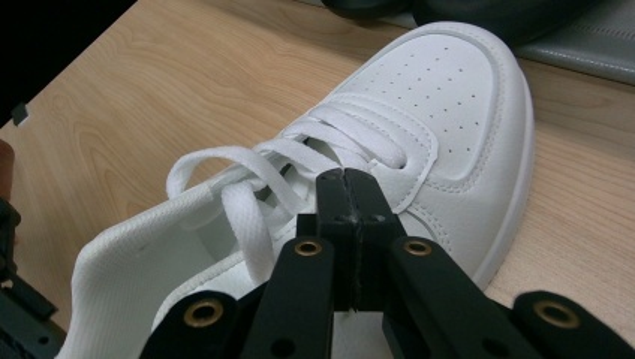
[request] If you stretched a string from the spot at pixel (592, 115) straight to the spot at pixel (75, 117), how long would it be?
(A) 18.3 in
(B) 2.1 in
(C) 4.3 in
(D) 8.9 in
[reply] (A) 18.3 in
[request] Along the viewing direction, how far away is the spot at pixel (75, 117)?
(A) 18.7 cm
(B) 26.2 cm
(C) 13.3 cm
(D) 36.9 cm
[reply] (D) 36.9 cm
